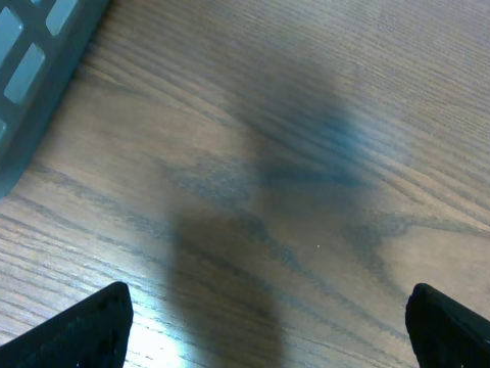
**Question:** Current distance from fingertips to the grey plastic basket @ (x=11, y=41)? Use centimeters. Number only.
**Answer:** 14.1

